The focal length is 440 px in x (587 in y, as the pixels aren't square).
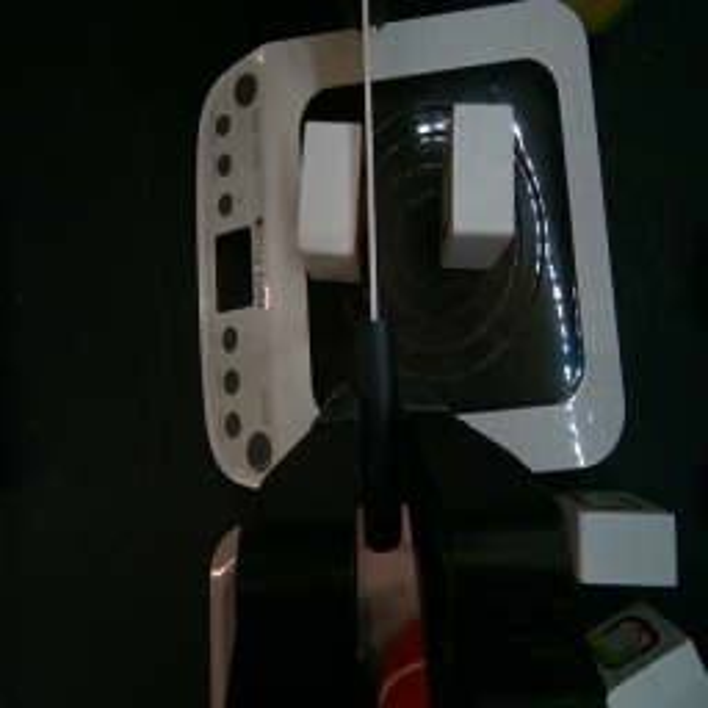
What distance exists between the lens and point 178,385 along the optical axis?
23.6 cm

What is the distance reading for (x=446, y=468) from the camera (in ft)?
0.29

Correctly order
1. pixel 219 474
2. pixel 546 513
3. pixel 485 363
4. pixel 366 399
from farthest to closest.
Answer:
pixel 219 474 > pixel 485 363 > pixel 366 399 > pixel 546 513

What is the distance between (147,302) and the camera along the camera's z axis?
241 mm

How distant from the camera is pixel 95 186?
25.0 cm

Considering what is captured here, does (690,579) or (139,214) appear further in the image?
(139,214)

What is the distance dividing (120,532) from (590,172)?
269 millimetres

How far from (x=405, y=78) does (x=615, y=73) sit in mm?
111

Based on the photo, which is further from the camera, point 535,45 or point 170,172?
point 170,172

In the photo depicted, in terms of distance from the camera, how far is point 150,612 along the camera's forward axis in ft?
0.75

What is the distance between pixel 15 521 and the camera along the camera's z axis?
0.790 ft

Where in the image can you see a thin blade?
(369, 167)

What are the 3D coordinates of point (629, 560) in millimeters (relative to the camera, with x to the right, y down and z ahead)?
(110, 59, 173)

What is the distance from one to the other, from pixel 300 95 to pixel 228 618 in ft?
0.64

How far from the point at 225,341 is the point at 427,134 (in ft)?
0.40

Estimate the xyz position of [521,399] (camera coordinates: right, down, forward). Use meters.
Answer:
(0.073, 0.012, 0.189)

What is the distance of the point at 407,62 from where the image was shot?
0.675 ft

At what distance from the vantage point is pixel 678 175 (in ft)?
0.70
